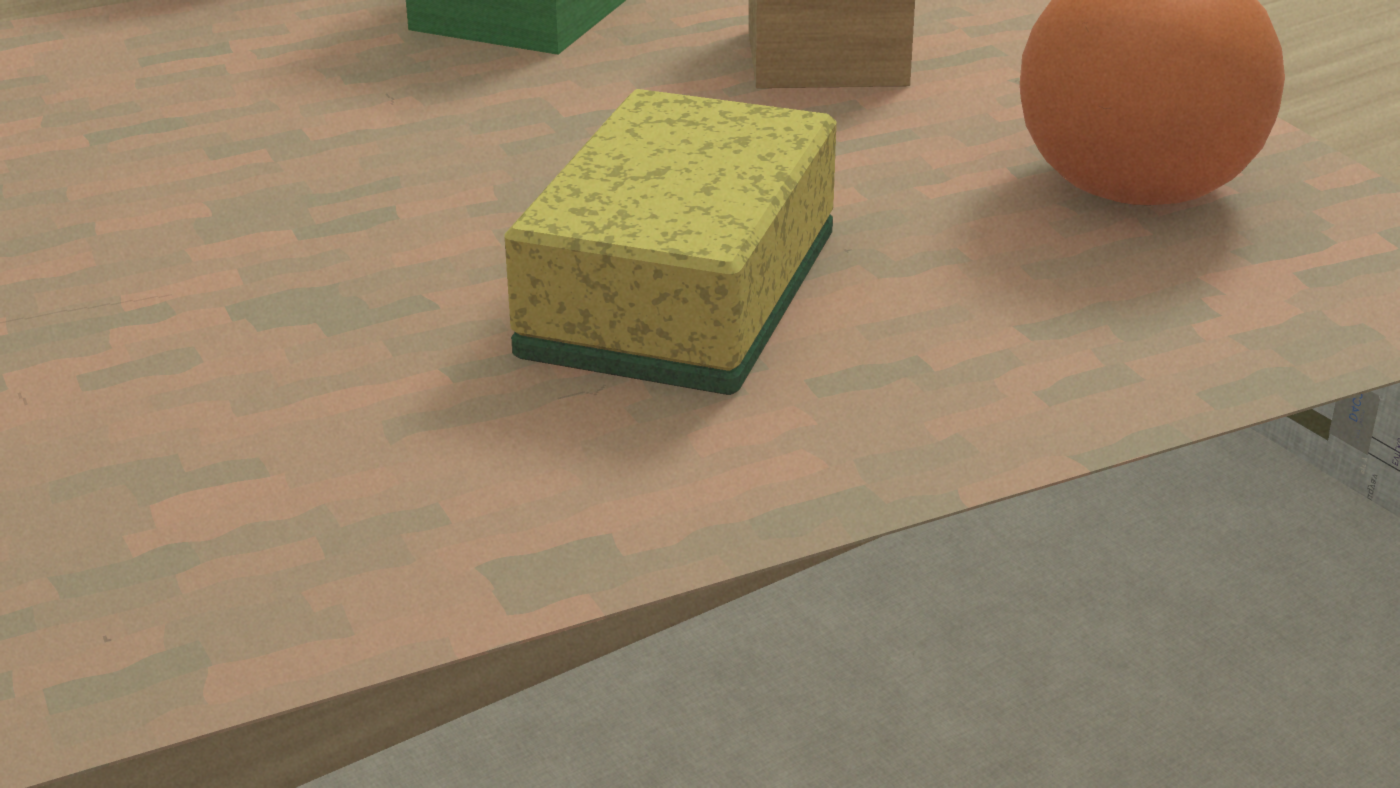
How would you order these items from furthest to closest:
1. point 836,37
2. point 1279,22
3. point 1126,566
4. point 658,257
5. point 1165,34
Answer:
point 1126,566 > point 1279,22 > point 836,37 > point 1165,34 > point 658,257

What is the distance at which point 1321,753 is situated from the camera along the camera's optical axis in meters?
1.529

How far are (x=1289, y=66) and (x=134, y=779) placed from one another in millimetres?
424

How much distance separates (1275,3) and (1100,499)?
3.970ft

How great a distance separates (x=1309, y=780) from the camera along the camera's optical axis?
1.503 m

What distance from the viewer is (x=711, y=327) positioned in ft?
1.417

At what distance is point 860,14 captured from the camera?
578mm

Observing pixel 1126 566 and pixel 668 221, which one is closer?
pixel 668 221

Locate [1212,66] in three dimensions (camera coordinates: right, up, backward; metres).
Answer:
(0.129, 0.082, -0.480)

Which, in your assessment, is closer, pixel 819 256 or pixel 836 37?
pixel 819 256

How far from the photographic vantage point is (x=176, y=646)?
367mm

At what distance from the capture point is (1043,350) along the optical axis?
458 mm

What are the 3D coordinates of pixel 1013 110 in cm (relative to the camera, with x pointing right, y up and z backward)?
(9.4, 8.5, -57.5)

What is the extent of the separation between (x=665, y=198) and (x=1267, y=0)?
30.0cm

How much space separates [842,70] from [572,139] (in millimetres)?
89

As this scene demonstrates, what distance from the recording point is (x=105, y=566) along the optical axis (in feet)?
1.273

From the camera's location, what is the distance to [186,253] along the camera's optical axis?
19.72 inches
